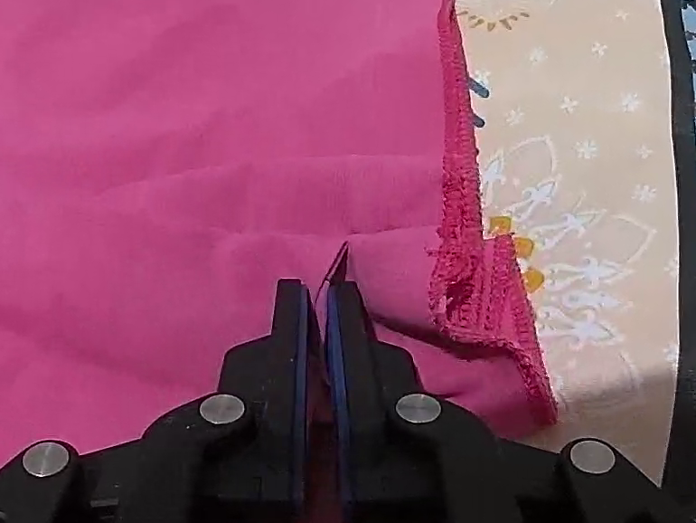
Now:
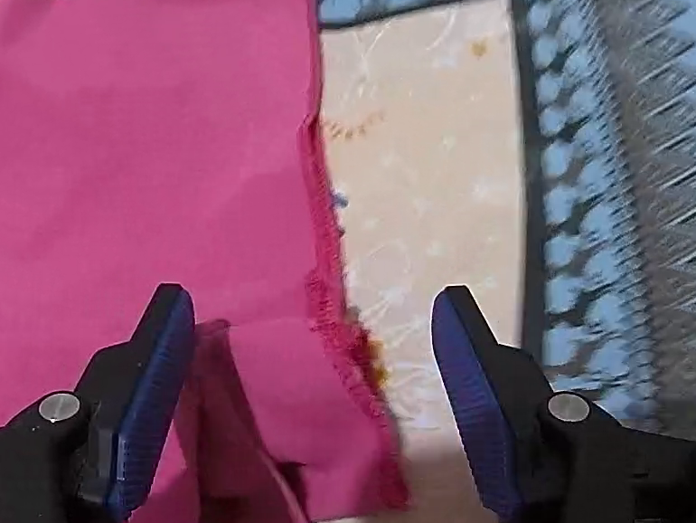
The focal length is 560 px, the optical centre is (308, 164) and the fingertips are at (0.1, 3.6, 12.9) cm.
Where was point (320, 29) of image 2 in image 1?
out of view
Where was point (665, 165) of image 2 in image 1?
out of view
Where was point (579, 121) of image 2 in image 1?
out of view
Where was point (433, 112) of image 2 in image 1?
[579, 21]
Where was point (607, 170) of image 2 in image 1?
out of view
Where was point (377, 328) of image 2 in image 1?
[526, 224]
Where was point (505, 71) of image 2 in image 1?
out of view
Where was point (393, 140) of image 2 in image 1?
[537, 40]
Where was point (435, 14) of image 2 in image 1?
out of view
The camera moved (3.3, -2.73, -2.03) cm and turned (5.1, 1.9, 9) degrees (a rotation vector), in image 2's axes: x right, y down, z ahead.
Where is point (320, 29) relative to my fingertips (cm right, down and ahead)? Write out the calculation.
In image 1: out of view, so can't triangulate
Depth ≈ 24.2 cm
Right of the camera ≈ 0.5 cm
Down from the camera ≈ -6.0 cm
From the fingertips = (right, down, depth) - fingertips = (0.5, -6.0, 24.2) - (0.1, 3.6, 12.9) = (0.4, -9.6, 11.3) cm
Between the fingers? no
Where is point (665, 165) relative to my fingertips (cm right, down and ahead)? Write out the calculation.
In image 1: out of view, so can't triangulate
Depth ≈ 14.8 cm
Right of the camera ≈ 11.1 cm
Down from the camera ≈ 0.0 cm
From the fingertips = (right, down, depth) - fingertips = (11.1, 0.0, 14.8) - (0.1, 3.6, 12.9) = (11.0, -3.6, 1.9) cm
Between the fingers? no
